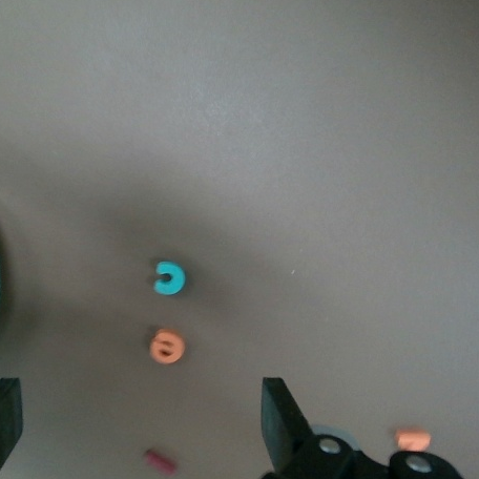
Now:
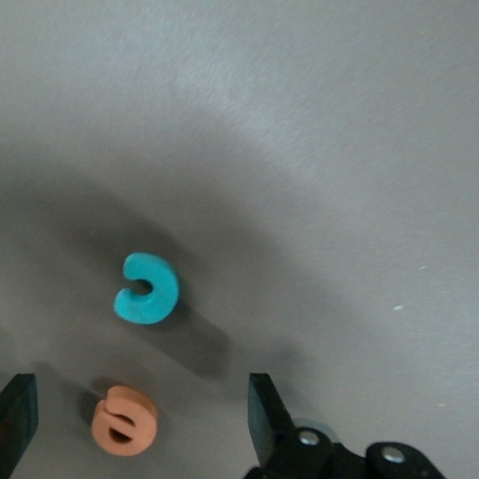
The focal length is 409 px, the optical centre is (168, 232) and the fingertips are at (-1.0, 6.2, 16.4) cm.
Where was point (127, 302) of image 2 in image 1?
[160, 285]
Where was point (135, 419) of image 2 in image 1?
[171, 343]
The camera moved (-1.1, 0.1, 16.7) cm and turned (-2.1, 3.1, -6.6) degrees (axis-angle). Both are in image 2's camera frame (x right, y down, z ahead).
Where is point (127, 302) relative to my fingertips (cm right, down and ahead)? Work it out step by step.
Same point in image 1: (160, 285)
Lens distortion: small
Without the rotation = (160, 285) rotated by (2.1, -3.1, 6.6) degrees = (133, 267)
Disparity in y = 267 − 302 = -35 px
Pixels from centre = 267 − 232 = 35 px
Depth = (focal length × move down − pixels from centre × move ahead) ÷ disparity = (409 × 0.1 − 35 × 16.7) ÷ (-35) = (40.9 − 584.5) ÷ (-35) = -543.6 ÷ (-35) = 15.5 cm
Right of the camera = (x − centre x) × depth ÷ focal length = (127 − 168) × 15.5 ÷ 409 = -1.6 cm
Down from the camera = (y − centre y) × depth ÷ focal length = (302 − 232) × 15.5 ÷ 409 = 2.7 cm
From the fingertips = (right, down, depth) − fingertips = (-1.6, 2.7, 15.5) − (-1.0, 6.2, 16.4) = (-0.6, -3.5, -0.9) cm
Between the fingers? no
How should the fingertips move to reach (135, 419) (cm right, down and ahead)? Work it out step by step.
Same point in image 1: (171, 343)
Lens distortion: small
Without the rotation = (171, 343) rotated by (2.1, -3.1, 6.6) degrees = (137, 326)
Disparity in y = 326 − 419 = -93 px
Pixels from centre = 326 − 232 = 94 px
Depth = (focal length × move down − pixels from centre × move ahead) ÷ disparity = (409 × 0.1 − 94 × 16.7) ÷ (-93) = (40.9 − 1569.8) ÷ (-93) = -1528.9 ÷ (-93) = 16.4 cm
Right of the camera = (x − centre x) × depth ÷ focal length = (135 − 168) × 16.4 ÷ 409 = -1.3 cm
Down from the camera = (y − centre y) × depth ÷ focal length = (419 − 232) × 16.4 ÷ 409 = 7.5 cm
From the fingertips = (right, down, depth) − fingertips = (-1.3, 7.5, 16.4) − (-1.0, 6.2, 16.4) = (-0.3, 1.3, 0.0) cm
Between the fingers? maybe
